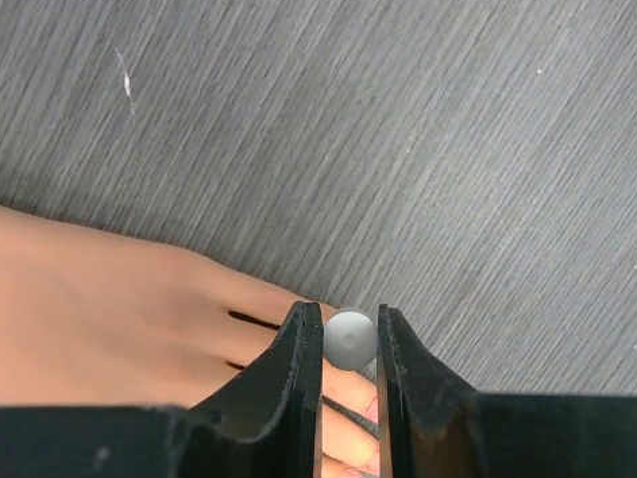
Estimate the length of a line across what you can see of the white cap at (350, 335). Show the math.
Real size ~ 1.4 cm
Edge pixels: (350, 309), (350, 369)
Size in the image = 369 - 309 = 60 px
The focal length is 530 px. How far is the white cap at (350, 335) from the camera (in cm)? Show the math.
Depth = focal length * real size / size in the image = 530 * 1.4 / 60 = 12.4 cm
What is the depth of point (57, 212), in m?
0.192
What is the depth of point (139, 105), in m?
0.186
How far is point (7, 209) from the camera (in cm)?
17.4
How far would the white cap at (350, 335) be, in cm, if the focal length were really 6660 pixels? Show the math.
Depth = focal length * real size / size in the image = 6660 * 1.4 / 60 = 155.4 cm
